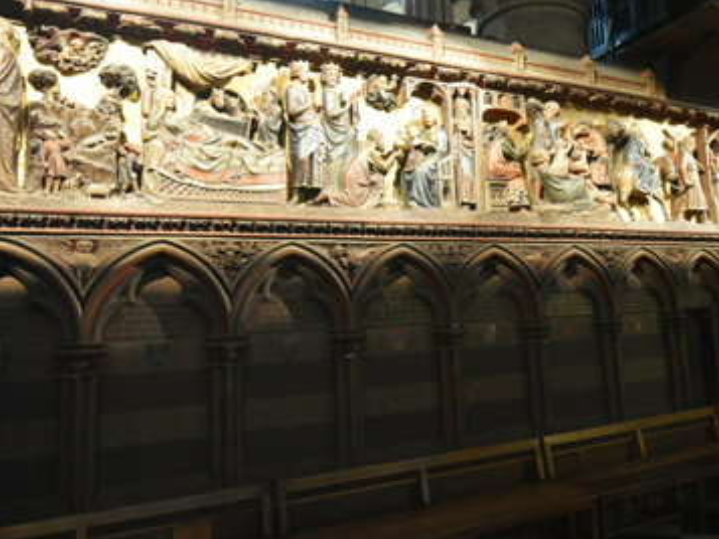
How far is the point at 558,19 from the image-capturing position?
805 cm

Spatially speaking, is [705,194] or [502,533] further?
[705,194]

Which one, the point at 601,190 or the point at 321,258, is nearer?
the point at 321,258

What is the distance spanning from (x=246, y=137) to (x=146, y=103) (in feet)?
2.65

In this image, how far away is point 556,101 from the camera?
706 centimetres

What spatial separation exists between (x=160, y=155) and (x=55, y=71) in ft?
3.15

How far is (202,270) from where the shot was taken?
5438mm

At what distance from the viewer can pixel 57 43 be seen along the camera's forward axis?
5355 millimetres

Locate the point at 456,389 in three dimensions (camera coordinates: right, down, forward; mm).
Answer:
(959, 1143, 6237)

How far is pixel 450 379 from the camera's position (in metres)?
6.25

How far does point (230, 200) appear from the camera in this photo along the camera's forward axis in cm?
563

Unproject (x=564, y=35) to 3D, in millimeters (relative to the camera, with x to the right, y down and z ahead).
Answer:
(2729, -3125, 8062)

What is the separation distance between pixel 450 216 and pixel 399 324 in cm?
117

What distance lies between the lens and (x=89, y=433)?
506 cm

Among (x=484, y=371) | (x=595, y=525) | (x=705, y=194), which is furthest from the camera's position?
(x=705, y=194)

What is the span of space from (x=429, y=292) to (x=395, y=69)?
2.23m

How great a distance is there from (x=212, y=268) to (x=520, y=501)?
3.12 metres

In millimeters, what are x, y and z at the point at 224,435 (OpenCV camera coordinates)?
(-992, 1271, 5394)

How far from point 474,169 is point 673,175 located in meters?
2.99

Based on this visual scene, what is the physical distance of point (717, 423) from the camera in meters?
6.85

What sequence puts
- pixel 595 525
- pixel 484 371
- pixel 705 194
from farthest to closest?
pixel 705 194, pixel 484 371, pixel 595 525

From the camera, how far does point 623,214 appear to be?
7.27 metres
